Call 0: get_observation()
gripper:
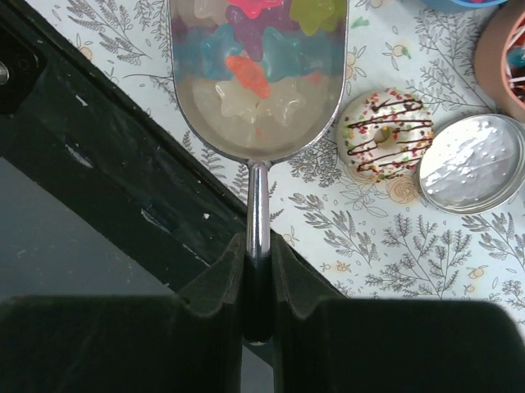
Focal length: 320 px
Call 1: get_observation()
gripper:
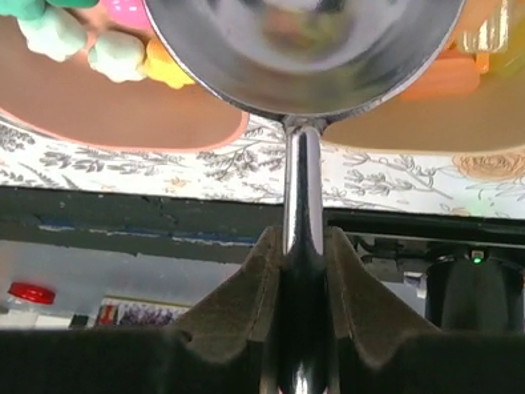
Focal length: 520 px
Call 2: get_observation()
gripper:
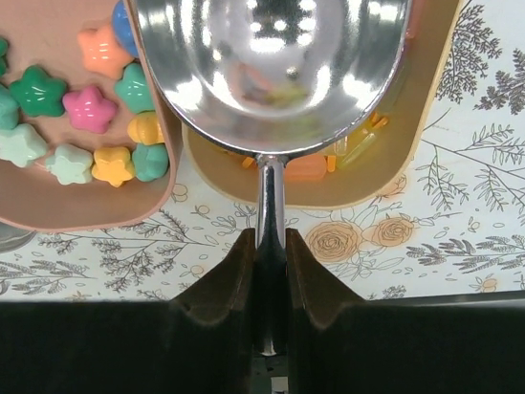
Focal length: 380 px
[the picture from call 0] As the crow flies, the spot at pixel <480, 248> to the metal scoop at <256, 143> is 10.9 in.
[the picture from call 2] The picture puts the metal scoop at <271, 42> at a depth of 4.7 in.
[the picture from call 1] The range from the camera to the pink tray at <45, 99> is 8.2 in.
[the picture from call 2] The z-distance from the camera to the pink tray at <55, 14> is 6.6 in.
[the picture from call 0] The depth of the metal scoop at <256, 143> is 5.2 in.
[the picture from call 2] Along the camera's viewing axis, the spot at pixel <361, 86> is 5.0 in out.
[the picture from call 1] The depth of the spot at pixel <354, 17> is 4.9 in.
